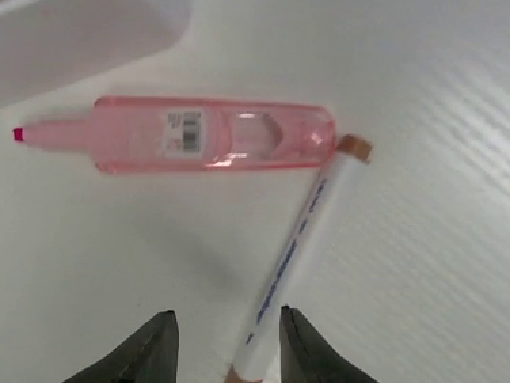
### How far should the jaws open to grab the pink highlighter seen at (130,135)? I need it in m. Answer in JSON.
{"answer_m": 0.024}

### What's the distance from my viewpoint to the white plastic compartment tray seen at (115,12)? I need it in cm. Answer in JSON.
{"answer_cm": 14.5}

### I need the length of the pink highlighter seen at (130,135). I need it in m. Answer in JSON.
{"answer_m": 0.115}

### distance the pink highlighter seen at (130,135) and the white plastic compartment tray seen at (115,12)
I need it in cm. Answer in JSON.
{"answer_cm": 4.5}

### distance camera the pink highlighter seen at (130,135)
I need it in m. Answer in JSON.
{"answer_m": 0.182}

